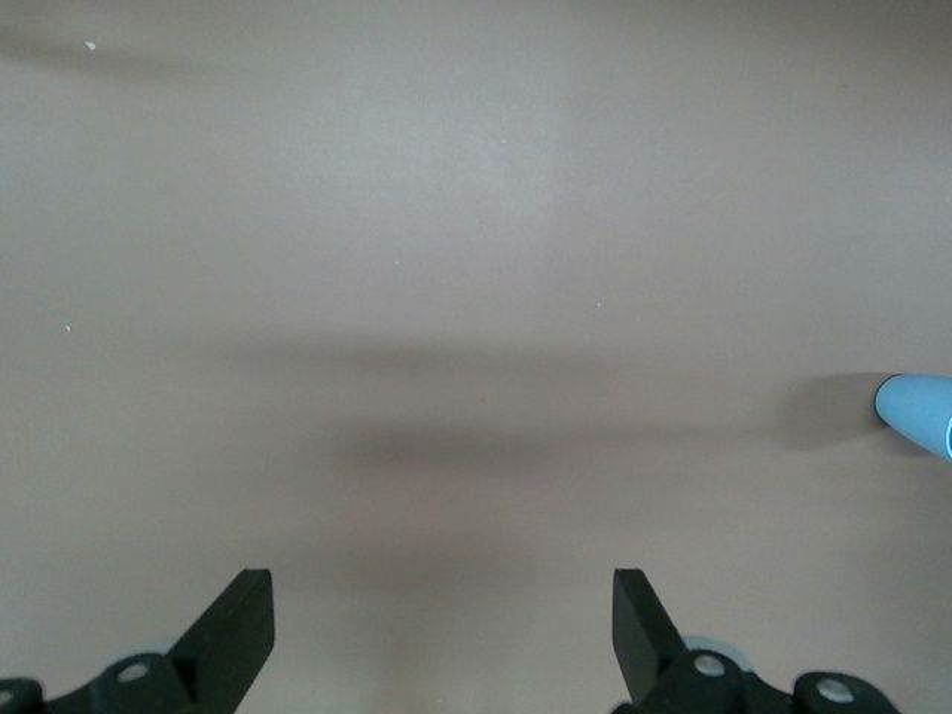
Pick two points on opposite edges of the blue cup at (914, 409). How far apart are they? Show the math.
Real size: about 6.8 cm
Edges: (914, 375), (914, 442)
Size in the image = 442 - 375 = 67 px
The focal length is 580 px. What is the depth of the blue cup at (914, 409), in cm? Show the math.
Depth = focal length * real size / size in the image = 580 * 6.8 / 67 = 58.9 cm
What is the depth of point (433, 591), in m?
0.62
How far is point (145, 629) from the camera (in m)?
0.62
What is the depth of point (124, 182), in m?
0.51
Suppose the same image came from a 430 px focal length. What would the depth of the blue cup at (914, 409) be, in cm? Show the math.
Depth = focal length * real size / size in the image = 430 * 6.8 / 67 = 43.6 cm
